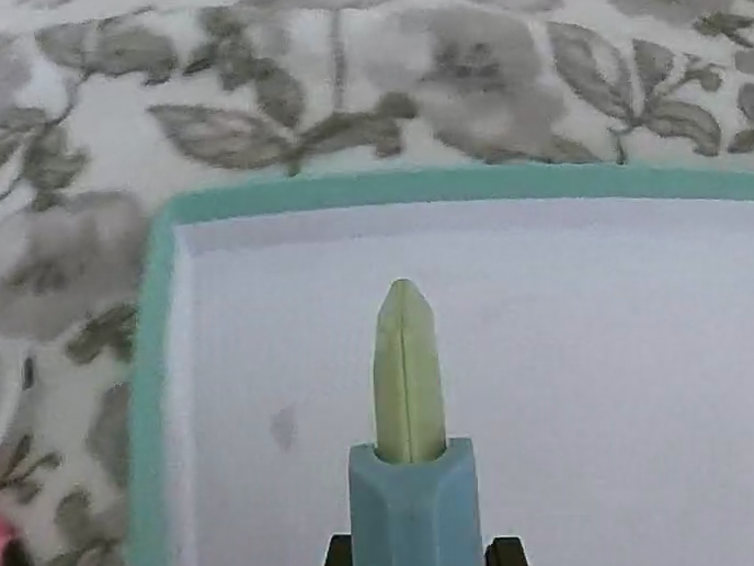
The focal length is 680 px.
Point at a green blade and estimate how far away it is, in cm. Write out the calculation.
Pixel: (406, 357)
Opposite edges: (372, 371), (439, 369)
Size in pixels = √((439 − 372)² + (371 − 369)²) = 67 px
Physical size ≈ 1.1 cm
Depth = focal length × physical size ÷ size in pixels = 680 × 1.1 ÷ 67 = 11.2 cm
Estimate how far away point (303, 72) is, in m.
0.232
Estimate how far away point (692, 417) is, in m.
0.197
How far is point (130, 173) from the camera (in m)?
0.215
